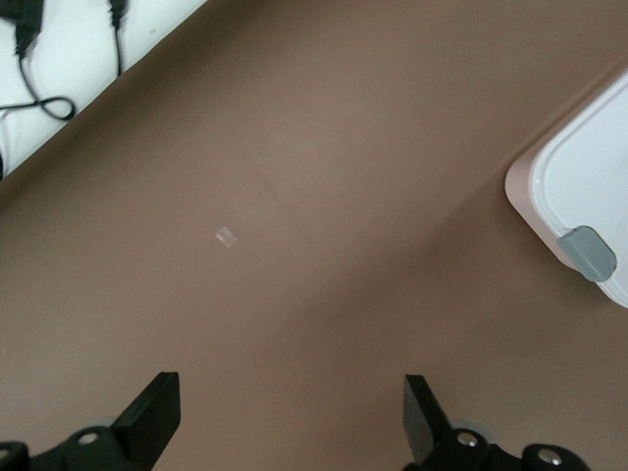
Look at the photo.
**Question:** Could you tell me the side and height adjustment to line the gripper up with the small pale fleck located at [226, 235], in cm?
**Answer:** left 12.9 centimeters and up 3.1 centimeters

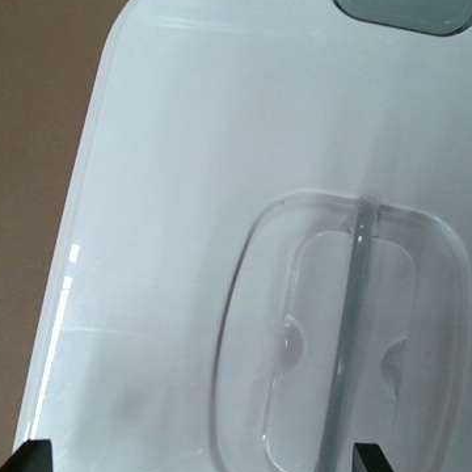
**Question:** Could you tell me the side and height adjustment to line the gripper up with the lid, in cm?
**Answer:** right 5.4 centimeters and up 7.1 centimeters

